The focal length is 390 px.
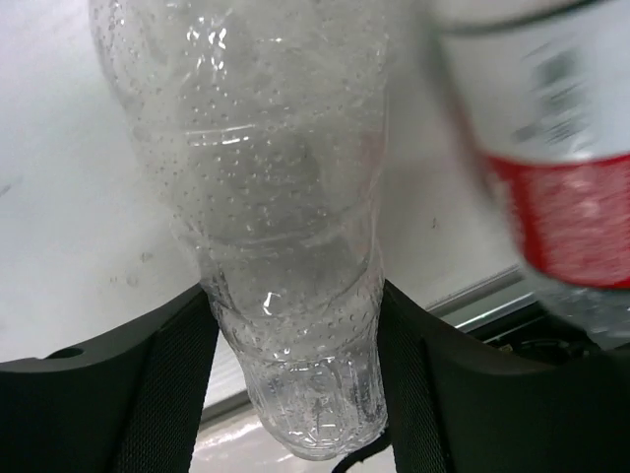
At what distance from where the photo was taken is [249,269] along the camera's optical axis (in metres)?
0.124

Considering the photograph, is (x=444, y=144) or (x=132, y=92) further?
(x=444, y=144)

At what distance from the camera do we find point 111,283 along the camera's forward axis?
0.535ft

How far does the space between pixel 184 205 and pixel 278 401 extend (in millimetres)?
79

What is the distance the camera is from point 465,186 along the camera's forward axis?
158 mm

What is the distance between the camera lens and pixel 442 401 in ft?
0.235

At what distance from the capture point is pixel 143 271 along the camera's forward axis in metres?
0.162

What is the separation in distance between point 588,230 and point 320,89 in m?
0.082

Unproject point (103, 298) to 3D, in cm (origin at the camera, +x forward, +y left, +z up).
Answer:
(16.8, 9.3, -2.4)

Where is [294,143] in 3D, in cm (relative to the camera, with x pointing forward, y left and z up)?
(11.6, 0.6, 3.0)

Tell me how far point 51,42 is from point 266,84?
0.199 feet

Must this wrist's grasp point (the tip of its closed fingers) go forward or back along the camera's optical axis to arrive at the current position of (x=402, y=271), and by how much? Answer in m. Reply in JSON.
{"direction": "forward", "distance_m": 0.034}

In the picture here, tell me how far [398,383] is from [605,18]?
3.66 inches

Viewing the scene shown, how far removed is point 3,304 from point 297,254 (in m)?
0.135

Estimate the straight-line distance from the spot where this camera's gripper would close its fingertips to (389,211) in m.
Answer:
0.049

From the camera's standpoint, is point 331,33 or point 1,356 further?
point 1,356

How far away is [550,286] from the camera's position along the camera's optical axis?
0.111 metres

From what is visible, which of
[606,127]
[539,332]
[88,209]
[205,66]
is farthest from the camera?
[539,332]

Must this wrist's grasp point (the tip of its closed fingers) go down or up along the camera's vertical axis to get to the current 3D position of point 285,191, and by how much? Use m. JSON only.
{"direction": "up", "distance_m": 0.032}

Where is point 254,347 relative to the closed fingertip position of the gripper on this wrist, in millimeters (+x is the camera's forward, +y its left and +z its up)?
(-17, 15, -19)

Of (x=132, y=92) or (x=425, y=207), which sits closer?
(x=132, y=92)

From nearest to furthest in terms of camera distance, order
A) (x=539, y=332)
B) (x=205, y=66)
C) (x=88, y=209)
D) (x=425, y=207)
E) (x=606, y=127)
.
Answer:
(x=606, y=127)
(x=205, y=66)
(x=88, y=209)
(x=425, y=207)
(x=539, y=332)

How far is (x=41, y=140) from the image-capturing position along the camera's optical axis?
4.84 inches

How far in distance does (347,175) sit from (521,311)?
0.153 m

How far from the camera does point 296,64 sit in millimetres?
112

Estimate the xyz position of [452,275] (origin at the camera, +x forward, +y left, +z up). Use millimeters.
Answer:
(190, -68, -16)

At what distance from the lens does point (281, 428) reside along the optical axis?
0.148m
